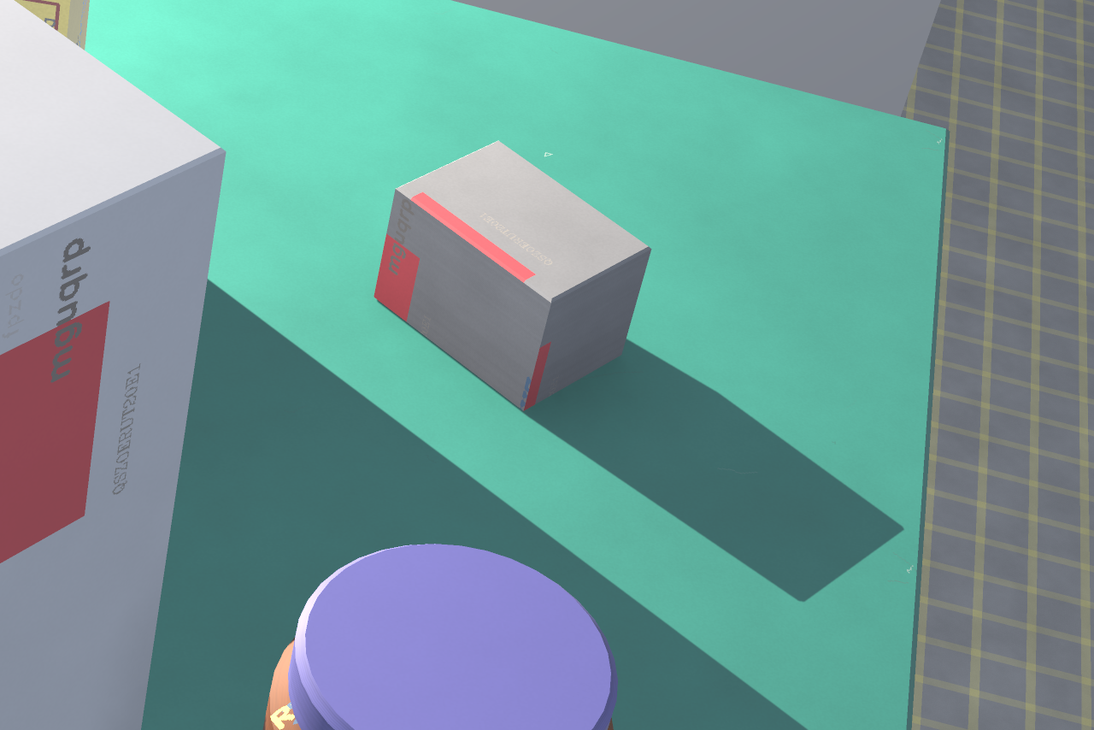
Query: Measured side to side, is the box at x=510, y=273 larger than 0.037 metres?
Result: Yes
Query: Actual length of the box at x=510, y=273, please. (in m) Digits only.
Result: 0.088
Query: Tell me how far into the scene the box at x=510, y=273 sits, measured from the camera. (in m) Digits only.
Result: 0.760
